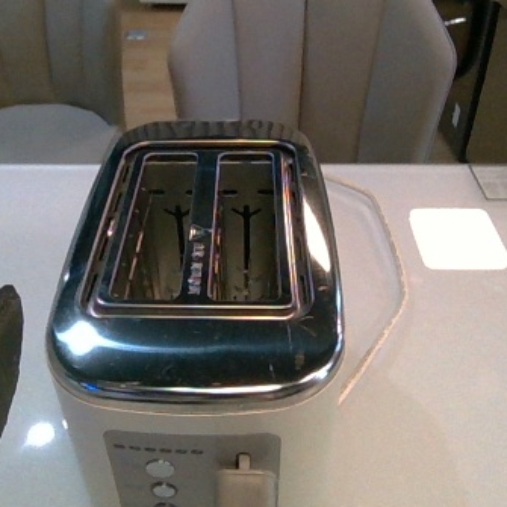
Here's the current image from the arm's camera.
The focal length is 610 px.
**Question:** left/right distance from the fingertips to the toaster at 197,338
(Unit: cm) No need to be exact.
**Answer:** 2 left

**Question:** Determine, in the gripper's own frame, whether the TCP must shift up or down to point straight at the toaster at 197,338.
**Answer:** down

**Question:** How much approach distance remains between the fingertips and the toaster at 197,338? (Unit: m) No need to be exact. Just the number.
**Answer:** 0.13

